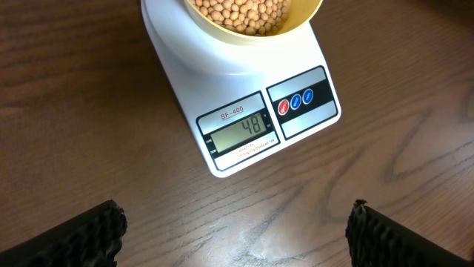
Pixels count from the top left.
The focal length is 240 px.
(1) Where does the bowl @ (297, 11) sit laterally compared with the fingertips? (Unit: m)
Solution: right 0.047 m
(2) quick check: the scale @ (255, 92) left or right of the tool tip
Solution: right
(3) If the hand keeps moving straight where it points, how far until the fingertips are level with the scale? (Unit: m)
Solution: about 0.151 m
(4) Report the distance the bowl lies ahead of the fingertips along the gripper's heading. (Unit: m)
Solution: about 0.146 m
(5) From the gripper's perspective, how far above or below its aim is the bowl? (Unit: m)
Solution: up 0.076 m
